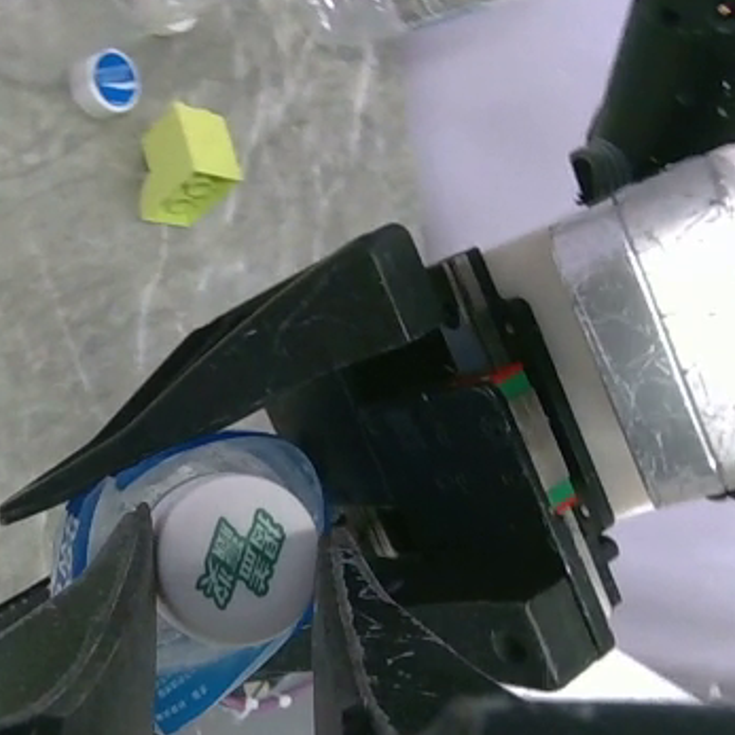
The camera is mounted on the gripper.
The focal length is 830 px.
(1) Facing the lens head-on, would the yellow-green block at (187, 155) be off to your left or right?
Solution: Right
(2) Which side of the photo is the yellow-green block at (187, 155) on, right or left?
Solution: Left
